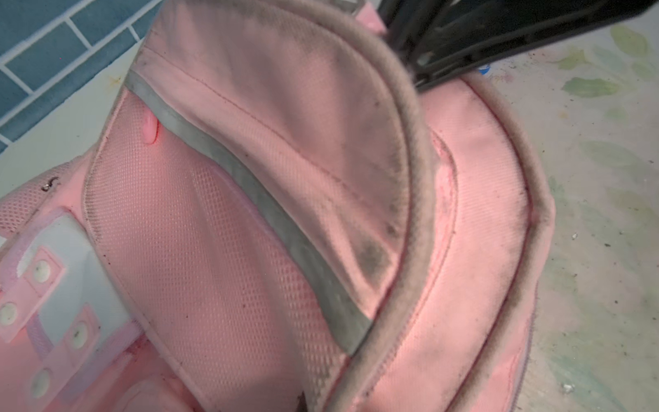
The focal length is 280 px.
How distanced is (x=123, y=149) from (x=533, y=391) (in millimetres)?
302

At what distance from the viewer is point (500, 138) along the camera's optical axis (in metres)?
0.112

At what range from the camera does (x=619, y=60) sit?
0.319 m

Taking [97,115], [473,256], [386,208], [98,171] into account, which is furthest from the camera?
[97,115]

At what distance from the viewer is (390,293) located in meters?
0.067

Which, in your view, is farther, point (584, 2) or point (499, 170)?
point (499, 170)

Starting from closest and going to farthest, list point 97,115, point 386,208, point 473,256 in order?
point 386,208 → point 473,256 → point 97,115

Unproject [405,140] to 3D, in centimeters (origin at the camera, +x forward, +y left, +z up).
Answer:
(7.2, -1.9, 1.5)

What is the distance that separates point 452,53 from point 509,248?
67 mm

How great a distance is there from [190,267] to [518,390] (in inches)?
8.68

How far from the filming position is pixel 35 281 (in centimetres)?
16.1

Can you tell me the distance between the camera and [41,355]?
0.157m

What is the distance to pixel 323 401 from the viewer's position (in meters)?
0.063

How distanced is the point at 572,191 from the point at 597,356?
0.127 m

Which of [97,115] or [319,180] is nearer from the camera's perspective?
[319,180]

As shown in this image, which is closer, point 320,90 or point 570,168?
point 320,90

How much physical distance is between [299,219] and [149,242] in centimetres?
11.5

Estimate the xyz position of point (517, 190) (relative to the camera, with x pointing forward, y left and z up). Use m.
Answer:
(0.112, -0.074, 0.005)

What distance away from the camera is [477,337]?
0.292ft

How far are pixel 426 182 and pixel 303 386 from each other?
5.9 centimetres

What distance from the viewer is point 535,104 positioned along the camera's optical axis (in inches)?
11.79

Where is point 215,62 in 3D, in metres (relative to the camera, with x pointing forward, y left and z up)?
(0.115, 0.045, 0.052)

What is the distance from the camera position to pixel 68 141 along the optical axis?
33.1cm
